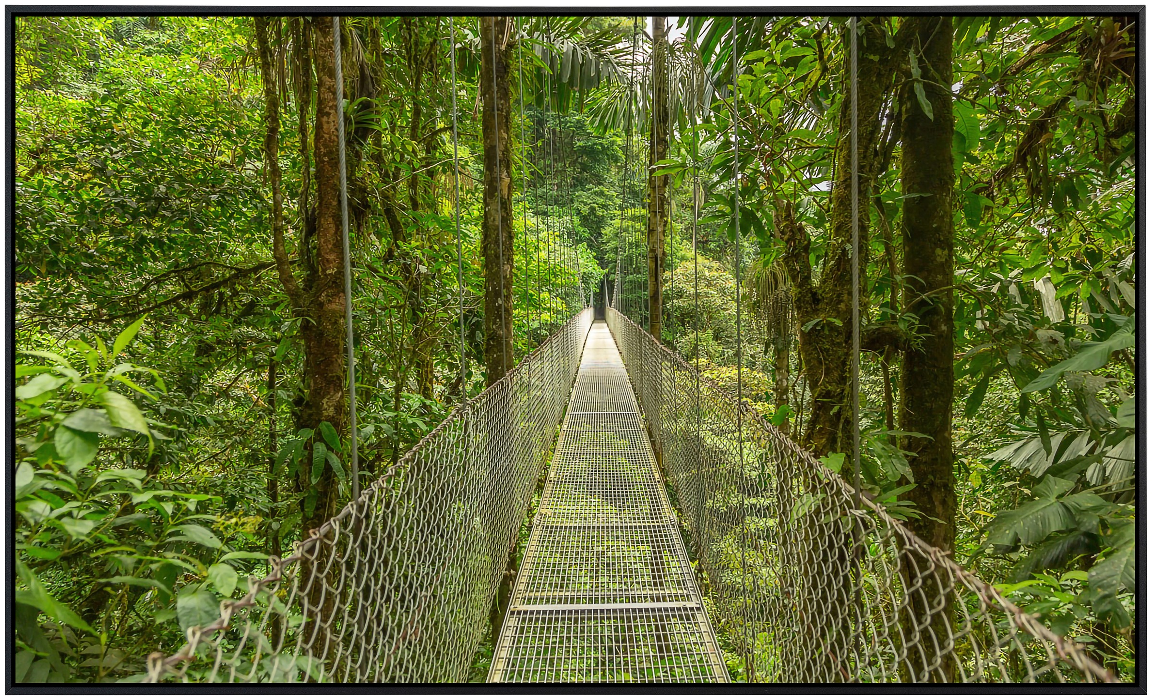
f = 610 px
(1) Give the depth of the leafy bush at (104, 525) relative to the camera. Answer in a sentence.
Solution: Relative to the camera, the leafy bush at (104, 525) sits at a depth of 2.06 metres.
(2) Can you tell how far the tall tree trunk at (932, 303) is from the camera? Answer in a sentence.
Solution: The photo places the tall tree trunk at (932, 303) at a depth of 3.15 metres.
